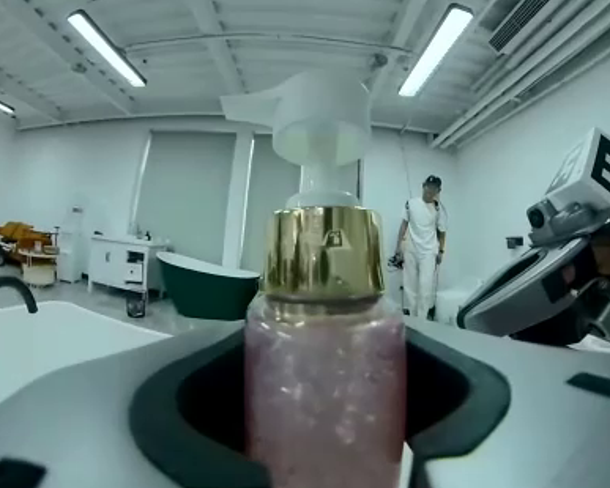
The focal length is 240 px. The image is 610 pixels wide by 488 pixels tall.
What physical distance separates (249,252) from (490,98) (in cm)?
357.7

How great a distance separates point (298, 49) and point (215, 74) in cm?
115.4

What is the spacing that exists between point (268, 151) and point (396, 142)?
1.993 m

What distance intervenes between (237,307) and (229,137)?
249.3cm

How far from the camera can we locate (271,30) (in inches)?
67.32

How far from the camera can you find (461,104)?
8.272 feet

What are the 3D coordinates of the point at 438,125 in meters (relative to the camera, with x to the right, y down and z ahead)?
(2.040, -1.751, 3.002)

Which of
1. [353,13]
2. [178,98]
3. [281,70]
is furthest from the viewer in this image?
[178,98]

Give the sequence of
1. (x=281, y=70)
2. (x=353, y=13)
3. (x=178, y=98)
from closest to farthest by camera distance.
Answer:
1. (x=353, y=13)
2. (x=281, y=70)
3. (x=178, y=98)

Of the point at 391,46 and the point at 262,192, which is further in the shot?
the point at 262,192

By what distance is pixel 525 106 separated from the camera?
1.779 metres

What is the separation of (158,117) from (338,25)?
3.204m

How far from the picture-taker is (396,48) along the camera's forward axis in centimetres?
158.0

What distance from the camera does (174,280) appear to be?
2.547m

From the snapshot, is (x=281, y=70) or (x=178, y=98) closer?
(x=281, y=70)

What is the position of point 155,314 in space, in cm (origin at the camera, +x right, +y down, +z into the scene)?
(-173.2, 86.0, 253.4)

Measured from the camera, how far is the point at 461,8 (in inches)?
37.64

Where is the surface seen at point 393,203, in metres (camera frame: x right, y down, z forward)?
(1.309, -0.576, 3.349)

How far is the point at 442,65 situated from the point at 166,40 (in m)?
2.833

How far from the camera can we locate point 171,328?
225.7cm

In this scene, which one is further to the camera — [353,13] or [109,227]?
[109,227]

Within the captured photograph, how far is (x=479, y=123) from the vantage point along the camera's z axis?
2526 millimetres

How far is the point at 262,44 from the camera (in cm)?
190.3
